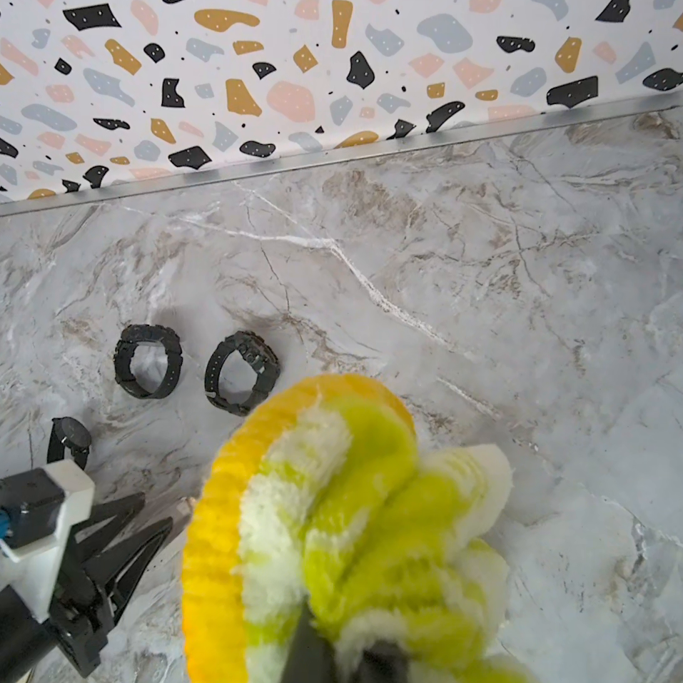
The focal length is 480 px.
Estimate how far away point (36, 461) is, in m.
0.55
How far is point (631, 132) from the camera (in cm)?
53.2
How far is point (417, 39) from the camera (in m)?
0.52
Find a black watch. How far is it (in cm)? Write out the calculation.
Location: (136, 332)
Edges: (146, 398), (150, 324)
Size in the image = sqrt((150 - 146)^2 + (398 - 324)^2) = 74 px
Actual size: about 8.5 cm
Depth = focal length * actual size / size in the image = 480 * 8.5 / 74 = 55.1 cm
